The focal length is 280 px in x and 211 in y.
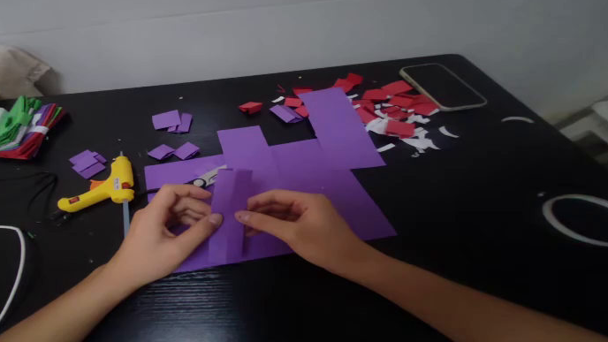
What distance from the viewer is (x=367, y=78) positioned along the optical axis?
0.594 m

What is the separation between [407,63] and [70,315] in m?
0.718

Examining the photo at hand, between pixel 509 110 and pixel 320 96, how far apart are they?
0.280 meters

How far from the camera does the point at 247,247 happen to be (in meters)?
0.339

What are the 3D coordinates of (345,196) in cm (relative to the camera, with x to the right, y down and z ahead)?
(5.1, 4.5, 42.1)

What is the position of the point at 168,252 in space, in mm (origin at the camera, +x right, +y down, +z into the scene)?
(-120, 101, 235)

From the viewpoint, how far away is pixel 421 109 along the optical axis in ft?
1.813

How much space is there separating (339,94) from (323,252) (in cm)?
37.4

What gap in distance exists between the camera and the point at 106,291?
21.7 centimetres

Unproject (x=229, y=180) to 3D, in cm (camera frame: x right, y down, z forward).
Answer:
(-7.2, 1.3, 27.4)

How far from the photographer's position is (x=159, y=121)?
442 mm

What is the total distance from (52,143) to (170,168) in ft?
0.857

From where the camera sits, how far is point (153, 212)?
9.53 inches

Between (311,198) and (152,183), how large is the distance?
241 millimetres

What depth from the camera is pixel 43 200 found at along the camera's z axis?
33.4 cm

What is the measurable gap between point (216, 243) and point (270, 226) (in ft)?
0.210

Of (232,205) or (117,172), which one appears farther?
(117,172)

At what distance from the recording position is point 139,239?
9.07 inches

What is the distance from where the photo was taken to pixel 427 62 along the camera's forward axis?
0.626 m
